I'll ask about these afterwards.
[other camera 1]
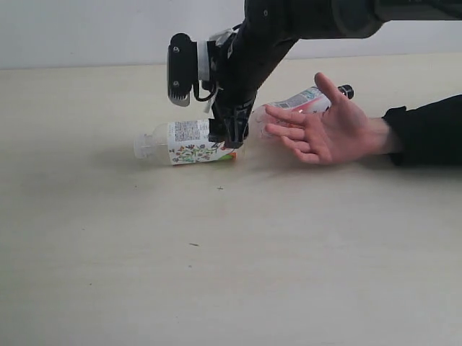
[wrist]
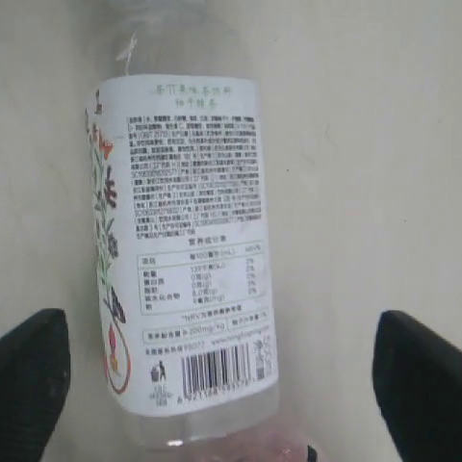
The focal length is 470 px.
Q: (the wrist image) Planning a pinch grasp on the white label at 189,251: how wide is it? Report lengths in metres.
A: 0.06 m.
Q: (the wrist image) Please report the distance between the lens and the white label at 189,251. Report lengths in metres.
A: 0.15 m.
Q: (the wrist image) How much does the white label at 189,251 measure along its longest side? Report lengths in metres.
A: 0.11 m.
